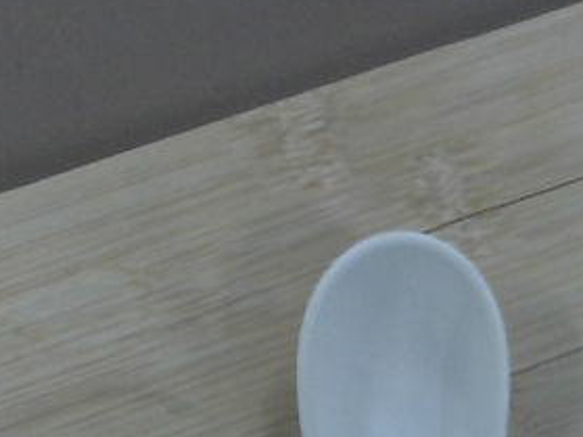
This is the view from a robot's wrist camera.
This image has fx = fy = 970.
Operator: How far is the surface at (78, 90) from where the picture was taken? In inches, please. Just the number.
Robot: 8
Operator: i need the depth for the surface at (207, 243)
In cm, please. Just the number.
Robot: 18
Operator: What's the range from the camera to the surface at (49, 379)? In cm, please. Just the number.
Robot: 18
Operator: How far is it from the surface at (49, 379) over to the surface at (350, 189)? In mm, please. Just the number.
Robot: 65
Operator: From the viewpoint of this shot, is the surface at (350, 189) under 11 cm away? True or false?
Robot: False
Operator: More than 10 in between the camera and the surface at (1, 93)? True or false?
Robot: False
